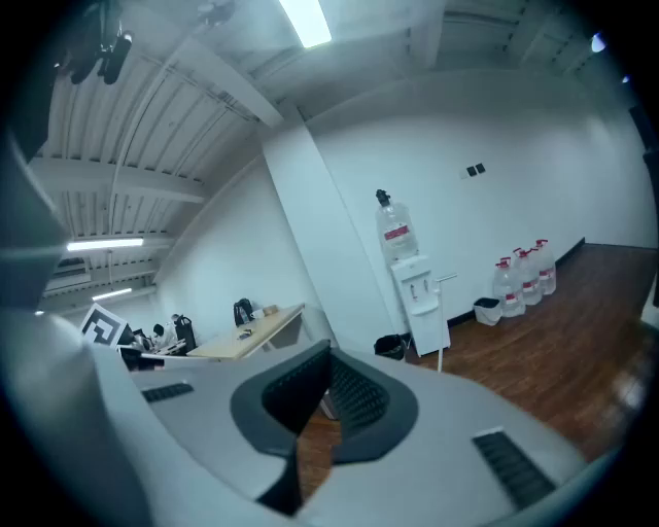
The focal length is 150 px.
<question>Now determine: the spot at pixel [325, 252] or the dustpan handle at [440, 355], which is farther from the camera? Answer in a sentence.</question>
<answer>The spot at pixel [325, 252] lies farther out.</answer>
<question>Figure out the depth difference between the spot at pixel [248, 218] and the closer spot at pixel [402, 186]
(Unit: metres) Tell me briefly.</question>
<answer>0.59 meters behind.</answer>
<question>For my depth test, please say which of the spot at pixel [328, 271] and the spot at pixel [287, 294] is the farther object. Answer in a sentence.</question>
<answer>It would be the spot at pixel [287, 294].</answer>
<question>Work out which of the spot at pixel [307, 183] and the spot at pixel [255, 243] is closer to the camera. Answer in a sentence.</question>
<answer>The spot at pixel [307, 183] is in front.</answer>
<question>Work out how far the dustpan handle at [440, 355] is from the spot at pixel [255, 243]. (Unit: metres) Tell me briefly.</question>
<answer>2.10 meters</answer>
